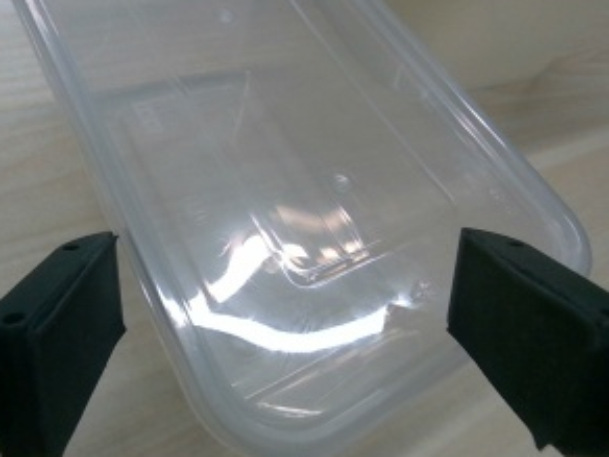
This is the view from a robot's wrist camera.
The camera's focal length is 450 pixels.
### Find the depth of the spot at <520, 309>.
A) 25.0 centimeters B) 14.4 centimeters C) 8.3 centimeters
C)

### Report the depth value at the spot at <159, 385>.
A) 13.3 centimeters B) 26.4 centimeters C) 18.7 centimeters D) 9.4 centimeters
A)

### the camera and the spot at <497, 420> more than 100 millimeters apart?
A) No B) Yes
B)

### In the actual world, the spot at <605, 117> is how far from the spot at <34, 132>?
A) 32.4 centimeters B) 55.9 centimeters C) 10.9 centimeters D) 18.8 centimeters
A)

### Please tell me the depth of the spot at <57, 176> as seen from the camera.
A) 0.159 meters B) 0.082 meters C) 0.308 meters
A)

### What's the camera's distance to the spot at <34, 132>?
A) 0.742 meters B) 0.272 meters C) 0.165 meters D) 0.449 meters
C)

